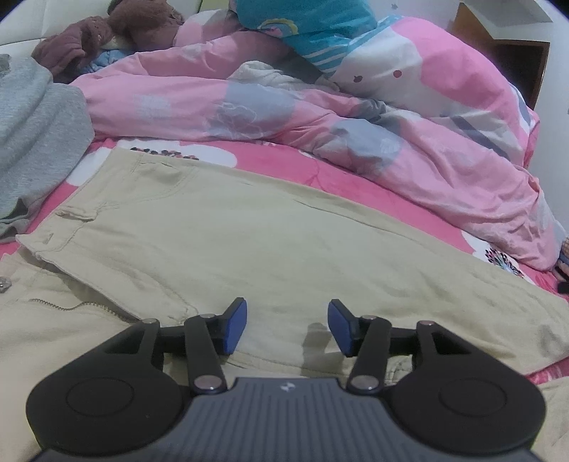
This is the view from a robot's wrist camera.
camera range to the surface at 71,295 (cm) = 11.6
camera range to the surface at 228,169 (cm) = 30.4
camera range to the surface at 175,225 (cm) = 19.6
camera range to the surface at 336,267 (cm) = 21.4
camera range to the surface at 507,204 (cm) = 44.9
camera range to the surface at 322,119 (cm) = 49.6
